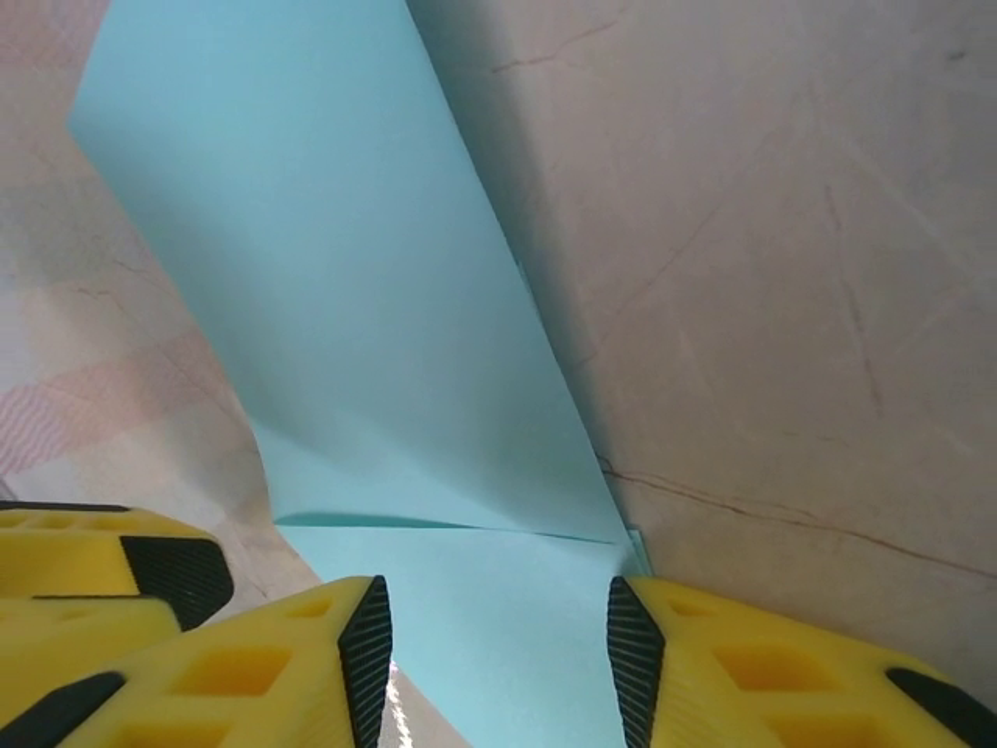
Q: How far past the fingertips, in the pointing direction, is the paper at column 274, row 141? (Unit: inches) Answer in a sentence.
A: The paper at column 274, row 141 lies ahead of the gripper tips, along the gripper axis, by 1.7 in.
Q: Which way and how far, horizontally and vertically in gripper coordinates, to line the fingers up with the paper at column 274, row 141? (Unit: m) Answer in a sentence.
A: The gripper should go 0.038 m to the left and 0.063 m up.
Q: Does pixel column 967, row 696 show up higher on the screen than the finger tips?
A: No.
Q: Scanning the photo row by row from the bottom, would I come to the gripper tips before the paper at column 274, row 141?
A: Yes.
